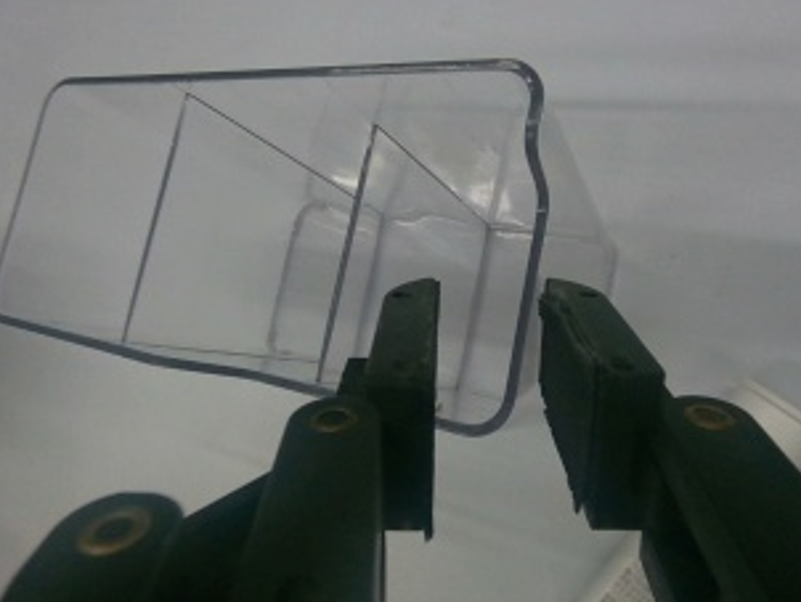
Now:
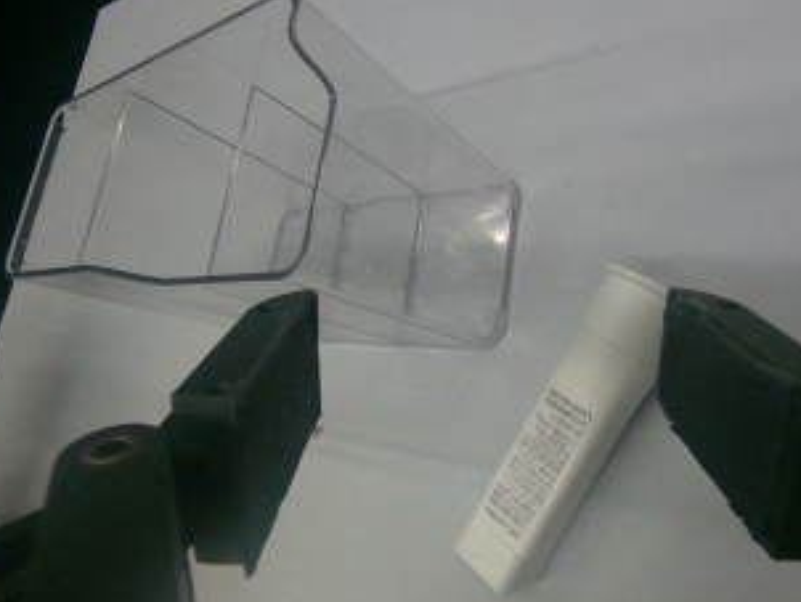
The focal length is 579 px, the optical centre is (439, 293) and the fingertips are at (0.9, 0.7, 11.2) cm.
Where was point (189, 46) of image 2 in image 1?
[321, 79]
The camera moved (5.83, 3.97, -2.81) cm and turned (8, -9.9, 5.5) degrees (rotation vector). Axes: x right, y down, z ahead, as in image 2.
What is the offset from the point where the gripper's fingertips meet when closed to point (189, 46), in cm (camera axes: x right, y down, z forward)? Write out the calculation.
Match in image 1: (321, 79)
Lens distortion: small
Corrected for the turn = (321, 79) rotated by (-8, 9.9, -5.5) degrees = (410, 177)
Disparity in x = 410 - 189 = 221 px
Pixels from centre = 410 - 439 = -29 px
Depth = (focal length · move right - pixels from centre · move ahead) / disparity = (579 · 5.83 - (-29) · (-2.81)) / 221 = (3375.57 - 81.49) / 221 = 3294.08 / 221 = 14.9 cm
Right of the camera = (x - centre x) · depth / focal length = (189 - 439) · 14.9 / 579 = -6.4 cm
Down from the camera = (y - centre y) · depth / focal length = (46 - 293) · 14.9 / 579 = -6.4 cm
Offset = (right, down, depth) - fingertips = (-6.4, -6.4, 14.9) - (0.9, 0.7, 11.2) = (-7.3, -7.1, 3.7) cm
Between the fingers? no
